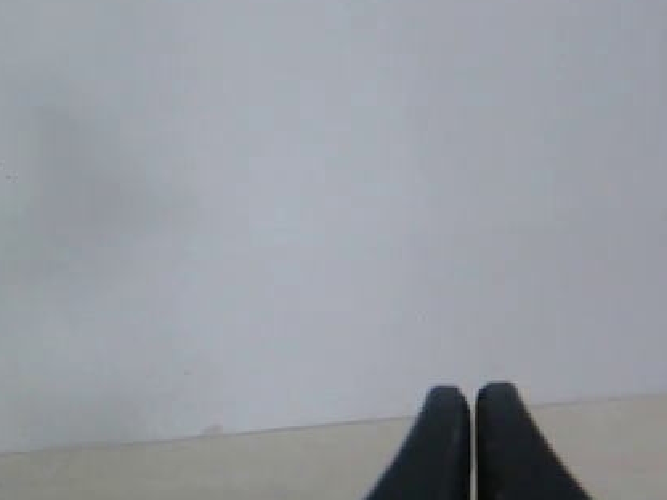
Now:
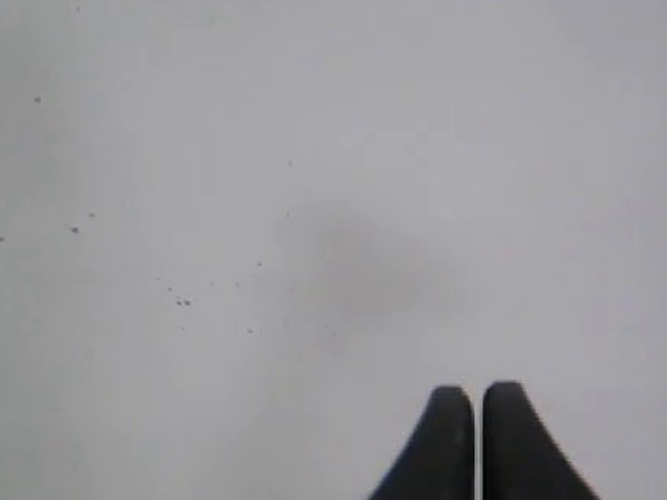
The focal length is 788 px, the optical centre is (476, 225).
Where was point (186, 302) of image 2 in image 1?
out of view
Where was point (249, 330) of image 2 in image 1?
out of view
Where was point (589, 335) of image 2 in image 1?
[297, 182]
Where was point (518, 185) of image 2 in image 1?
[223, 10]
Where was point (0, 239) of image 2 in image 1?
out of view
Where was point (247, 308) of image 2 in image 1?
out of view
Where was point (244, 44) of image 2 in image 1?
out of view
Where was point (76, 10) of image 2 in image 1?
out of view
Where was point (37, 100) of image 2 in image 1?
out of view
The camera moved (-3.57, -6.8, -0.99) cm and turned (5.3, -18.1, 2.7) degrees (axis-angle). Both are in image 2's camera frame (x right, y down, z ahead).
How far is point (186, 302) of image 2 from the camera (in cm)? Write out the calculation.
Same point in image 1: out of view, so can't triangulate
Estimated depth ≈ 77.7 cm
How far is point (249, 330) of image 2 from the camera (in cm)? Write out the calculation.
Same point in image 1: out of view, so can't triangulate
Estimated depth ≈ 76.9 cm
